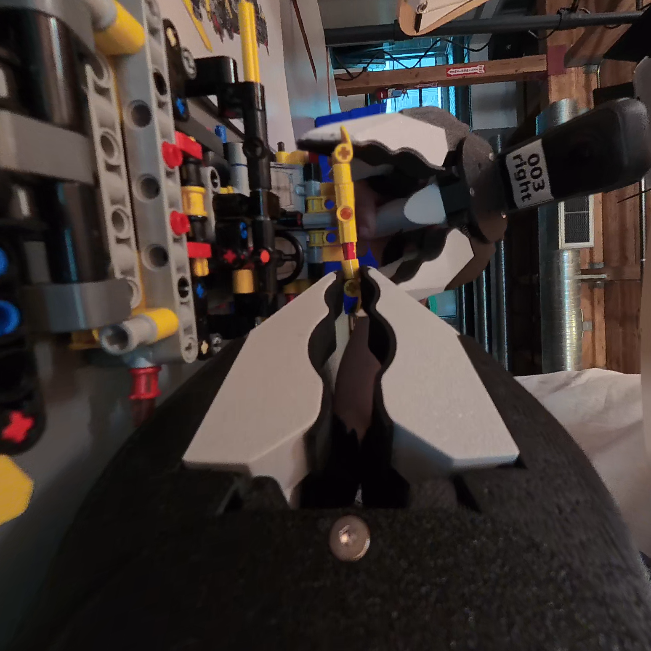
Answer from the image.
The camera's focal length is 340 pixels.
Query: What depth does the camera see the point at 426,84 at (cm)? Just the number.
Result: 377.4
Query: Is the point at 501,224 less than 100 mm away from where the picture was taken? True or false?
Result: False.
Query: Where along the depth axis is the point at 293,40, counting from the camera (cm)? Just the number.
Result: 35.0
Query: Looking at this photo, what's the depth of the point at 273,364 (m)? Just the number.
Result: 0.088
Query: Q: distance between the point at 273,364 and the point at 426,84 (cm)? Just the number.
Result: 486.9
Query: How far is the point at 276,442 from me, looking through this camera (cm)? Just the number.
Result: 7.0
